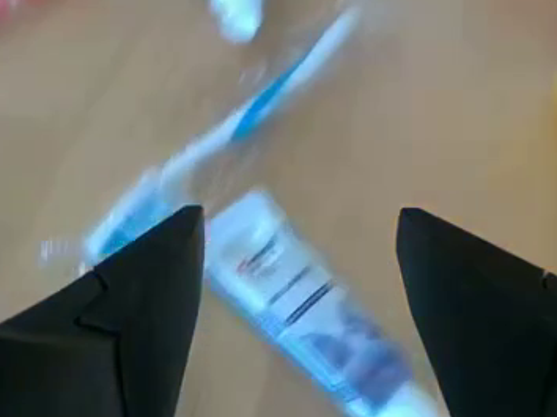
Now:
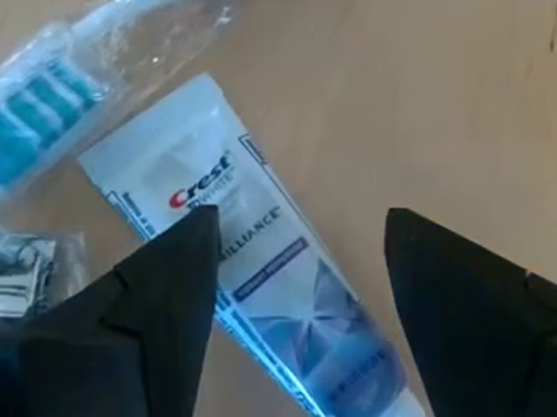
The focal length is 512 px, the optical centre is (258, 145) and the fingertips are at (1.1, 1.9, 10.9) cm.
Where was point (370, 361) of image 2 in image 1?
[386, 359]
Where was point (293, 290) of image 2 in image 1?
[326, 314]
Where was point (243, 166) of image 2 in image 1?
[285, 242]
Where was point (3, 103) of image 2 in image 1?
[124, 219]
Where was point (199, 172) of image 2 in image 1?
[255, 249]
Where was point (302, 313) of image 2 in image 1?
[334, 329]
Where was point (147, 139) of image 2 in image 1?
[220, 231]
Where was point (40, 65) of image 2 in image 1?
[144, 194]
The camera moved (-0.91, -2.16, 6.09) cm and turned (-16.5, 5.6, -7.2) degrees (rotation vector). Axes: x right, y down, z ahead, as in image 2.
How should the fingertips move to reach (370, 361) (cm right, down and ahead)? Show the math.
Same point in image 1: (386, 359)
Lens distortion: small
With the camera's turn undone = (386, 359) rotated by (16.5, -5.6, 7.2) degrees = (310, 208)
Shift in y = 208 - 361 = -153 px
Pixels from centre = 208 - 145 = 63 px
Depth = (focal length * move down - pixels from centre * move ahead) / shift = (512 * (-2.16) - 63 * 6.09) / (-153) = (-1105.92 - 383.67) / (-153) = -1489.59 / (-153) = 9.7 cm
Right of the camera = (x - centre x) * depth / focal length = (370 - 258) * 9.7 / 512 = 2.1 cm
Down from the camera = (y - centre y) * depth / focal length = (361 - 145) * 9.7 / 512 = 4.1 cm
Offset = (right, down, depth) - fingertips = (2.1, 4.1, 9.7) - (1.1, 1.9, 10.9) = (1.0, 2.2, -1.2) cm
Between the fingers? maybe
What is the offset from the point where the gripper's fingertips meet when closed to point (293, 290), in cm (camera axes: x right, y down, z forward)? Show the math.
Same point in image 1: (326, 314)
Lens distortion: small
With the camera's turn undone = (326, 314) rotated by (16.5, -5.6, 7.2) degrees = (262, 164)
Shift in y = 164 - 290 = -126 px
Pixels from centre = 164 - 145 = 19 px
Depth = (focal length * move down - pixels from centre * move ahead) / shift = (512 * (-2.16) - 19 * 6.09) / (-126) = (-1105.92 - 115.71) / (-126) = -1221.63 / (-126) = 9.7 cm
Right of the camera = (x - centre x) * depth / focal length = (293 - 258) * 9.7 / 512 = 0.7 cm
Down from the camera = (y - centre y) * depth / focal length = (290 - 145) * 9.7 / 512 = 2.7 cm
Offset = (right, down, depth) - fingertips = (0.7, 2.7, 9.7) - (1.1, 1.9, 10.9) = (-0.4, 0.8, -1.2) cm
Between the fingers? yes
